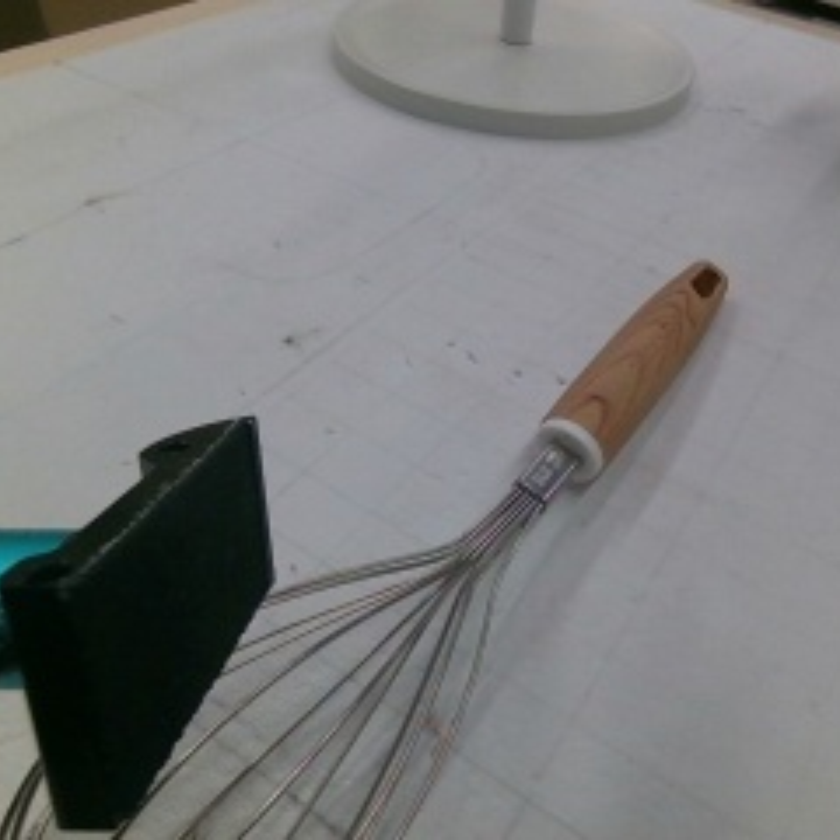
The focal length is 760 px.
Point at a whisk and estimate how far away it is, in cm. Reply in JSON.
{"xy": [327, 726], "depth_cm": 15.9}
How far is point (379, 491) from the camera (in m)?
0.206
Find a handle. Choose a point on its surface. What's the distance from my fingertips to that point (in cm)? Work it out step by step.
Where the fingertips would meet: pixel (575, 470), depth ~ 11.4 cm
Handle: pixel (600, 411), depth ~ 20.7 cm
Forward = object depth - fingertip depth = 20.7 - 11.4 = 9.3 cm
Right of the fingertips ~ 1.5 cm
Down from the fingertips ~ -1.0 cm
Total distance = sqrt(forward**2 + right**2 + down**2) = sqrt(9.3**2 + 1.5**2 + (-1.0)**2) = 9.5 cm
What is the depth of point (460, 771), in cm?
15.6
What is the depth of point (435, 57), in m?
0.409
